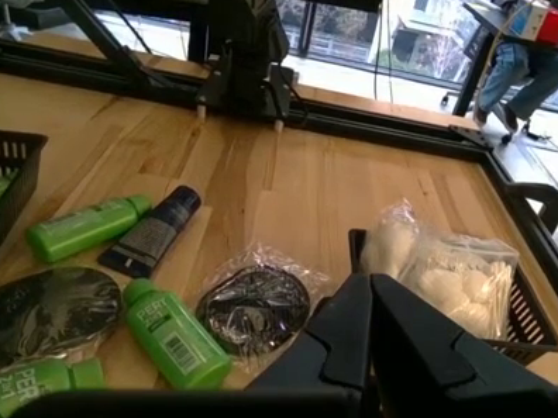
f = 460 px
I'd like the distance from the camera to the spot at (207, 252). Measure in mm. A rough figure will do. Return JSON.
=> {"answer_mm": 421}
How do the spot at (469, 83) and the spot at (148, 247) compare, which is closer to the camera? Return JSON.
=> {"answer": "spot at (148, 247)"}
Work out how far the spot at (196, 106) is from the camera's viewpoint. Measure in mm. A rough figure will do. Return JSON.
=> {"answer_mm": 657}
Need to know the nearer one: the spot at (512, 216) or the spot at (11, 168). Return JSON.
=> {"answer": "spot at (11, 168)"}
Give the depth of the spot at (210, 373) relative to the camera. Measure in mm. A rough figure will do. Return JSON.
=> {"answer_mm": 297}
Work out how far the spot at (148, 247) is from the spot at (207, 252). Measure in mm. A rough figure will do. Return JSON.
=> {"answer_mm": 52}
